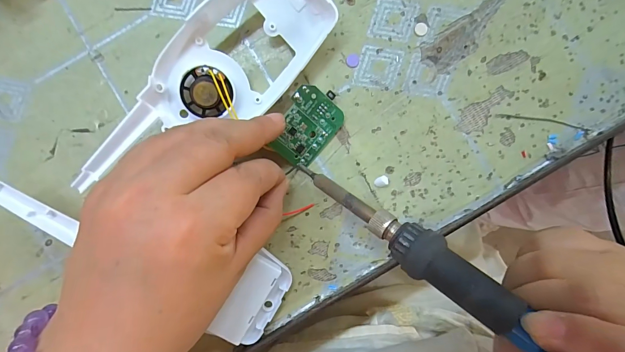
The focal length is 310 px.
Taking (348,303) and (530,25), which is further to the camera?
(348,303)

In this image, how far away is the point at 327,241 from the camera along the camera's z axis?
0.608 ft

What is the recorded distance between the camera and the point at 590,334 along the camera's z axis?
0.313 feet

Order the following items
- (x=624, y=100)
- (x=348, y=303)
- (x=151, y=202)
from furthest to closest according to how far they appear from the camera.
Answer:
1. (x=348, y=303)
2. (x=624, y=100)
3. (x=151, y=202)

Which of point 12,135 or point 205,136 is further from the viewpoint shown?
point 12,135

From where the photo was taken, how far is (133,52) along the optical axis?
0.188m

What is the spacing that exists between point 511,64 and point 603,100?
0.059 meters

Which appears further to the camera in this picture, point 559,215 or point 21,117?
point 559,215

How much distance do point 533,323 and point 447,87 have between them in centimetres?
13.0

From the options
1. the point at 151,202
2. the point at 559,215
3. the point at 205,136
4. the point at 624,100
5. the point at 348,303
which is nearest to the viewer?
the point at 151,202

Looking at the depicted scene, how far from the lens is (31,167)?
0.607 feet

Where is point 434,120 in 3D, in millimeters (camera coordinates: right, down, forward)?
(73, -33, 185)

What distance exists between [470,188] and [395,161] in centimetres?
4.7

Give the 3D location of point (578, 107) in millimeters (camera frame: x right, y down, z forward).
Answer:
(160, -41, 185)

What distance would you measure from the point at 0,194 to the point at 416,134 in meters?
0.228

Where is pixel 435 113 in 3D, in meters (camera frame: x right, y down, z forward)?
(0.074, -0.038, 0.186)

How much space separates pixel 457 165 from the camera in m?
0.184

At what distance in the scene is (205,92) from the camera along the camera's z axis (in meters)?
0.169

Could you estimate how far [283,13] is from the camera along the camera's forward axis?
17.7cm

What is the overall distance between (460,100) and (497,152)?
3.7cm

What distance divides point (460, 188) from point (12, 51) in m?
0.281

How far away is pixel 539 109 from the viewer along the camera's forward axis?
0.186 m

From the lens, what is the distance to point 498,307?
0.116 m
